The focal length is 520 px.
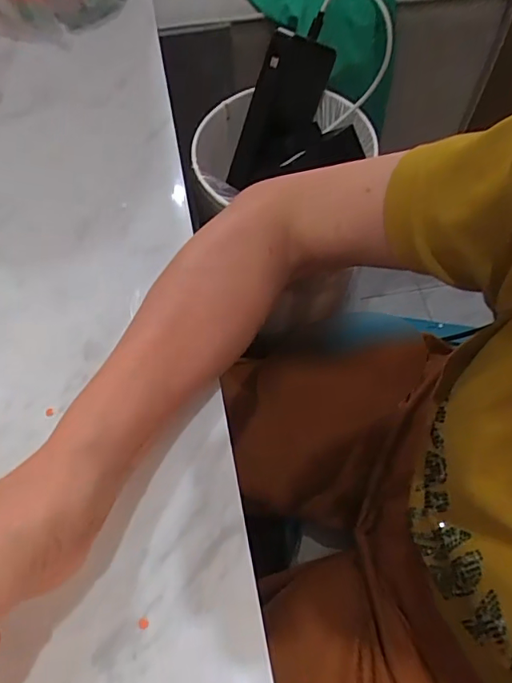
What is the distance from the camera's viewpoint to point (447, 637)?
0.423 meters

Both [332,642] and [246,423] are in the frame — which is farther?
[246,423]

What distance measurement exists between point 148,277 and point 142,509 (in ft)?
0.543

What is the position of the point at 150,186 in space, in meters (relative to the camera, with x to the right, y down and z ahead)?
(-0.085, -0.125, 0.419)

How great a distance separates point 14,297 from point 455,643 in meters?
0.436

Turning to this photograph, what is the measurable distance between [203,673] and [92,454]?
13.2 cm

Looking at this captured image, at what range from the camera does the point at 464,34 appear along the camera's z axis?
2.380 feet

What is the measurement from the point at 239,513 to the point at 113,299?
0.565 feet

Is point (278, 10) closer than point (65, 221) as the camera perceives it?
No

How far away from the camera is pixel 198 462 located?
0.316 metres

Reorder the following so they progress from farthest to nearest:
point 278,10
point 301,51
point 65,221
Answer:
point 278,10 > point 301,51 > point 65,221

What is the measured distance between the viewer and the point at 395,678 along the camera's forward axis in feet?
1.423

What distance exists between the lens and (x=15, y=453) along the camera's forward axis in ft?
1.046

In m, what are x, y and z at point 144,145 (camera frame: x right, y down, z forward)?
(-0.094, -0.164, 0.435)

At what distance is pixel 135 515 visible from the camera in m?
0.300

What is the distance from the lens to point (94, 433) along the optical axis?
240 millimetres

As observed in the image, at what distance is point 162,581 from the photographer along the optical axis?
28.6 cm

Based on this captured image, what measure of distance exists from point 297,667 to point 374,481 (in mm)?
177

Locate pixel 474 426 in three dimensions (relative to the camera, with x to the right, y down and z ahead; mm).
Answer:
(128, 50, 306)

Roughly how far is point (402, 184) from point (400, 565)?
12.69 inches

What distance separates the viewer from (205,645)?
273 millimetres

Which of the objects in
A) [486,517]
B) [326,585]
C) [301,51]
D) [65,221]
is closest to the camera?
[486,517]

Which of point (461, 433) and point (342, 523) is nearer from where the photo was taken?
point (461, 433)
